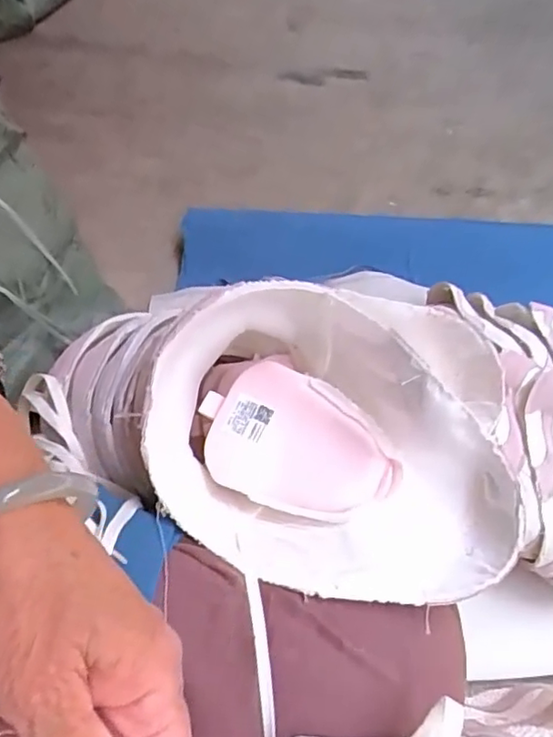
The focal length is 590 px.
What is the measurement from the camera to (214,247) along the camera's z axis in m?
0.958

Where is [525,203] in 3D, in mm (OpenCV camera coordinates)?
(470, -312, 1113)

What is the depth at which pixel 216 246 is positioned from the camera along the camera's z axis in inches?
37.62

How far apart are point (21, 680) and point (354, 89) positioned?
1221 millimetres

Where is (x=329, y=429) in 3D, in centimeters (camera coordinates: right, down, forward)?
(3.1, 3.5, 34.2)

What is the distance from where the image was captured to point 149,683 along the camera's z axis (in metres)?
0.197

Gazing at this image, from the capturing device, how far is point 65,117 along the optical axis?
1.173 metres

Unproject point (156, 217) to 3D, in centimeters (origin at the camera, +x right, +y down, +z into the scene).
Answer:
(-21.2, -26.8, 104.2)

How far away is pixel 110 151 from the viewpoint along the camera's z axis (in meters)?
1.123

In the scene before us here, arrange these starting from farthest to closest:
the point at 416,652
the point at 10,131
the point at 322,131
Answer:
the point at 322,131 → the point at 10,131 → the point at 416,652

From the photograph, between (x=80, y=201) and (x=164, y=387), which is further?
(x=80, y=201)

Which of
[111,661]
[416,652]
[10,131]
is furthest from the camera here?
[10,131]

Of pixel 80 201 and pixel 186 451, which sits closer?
pixel 186 451

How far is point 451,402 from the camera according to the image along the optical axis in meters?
0.295

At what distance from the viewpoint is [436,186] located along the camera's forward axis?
1103 millimetres

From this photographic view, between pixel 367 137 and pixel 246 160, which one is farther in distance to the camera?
pixel 246 160

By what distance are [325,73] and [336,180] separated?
0.227 metres

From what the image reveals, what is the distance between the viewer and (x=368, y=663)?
277 millimetres

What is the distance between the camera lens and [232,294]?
0.314 metres

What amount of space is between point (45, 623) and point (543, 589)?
59.8cm

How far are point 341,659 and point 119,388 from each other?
21.0 cm

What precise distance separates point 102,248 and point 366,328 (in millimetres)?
848

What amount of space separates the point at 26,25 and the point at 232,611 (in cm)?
160.0
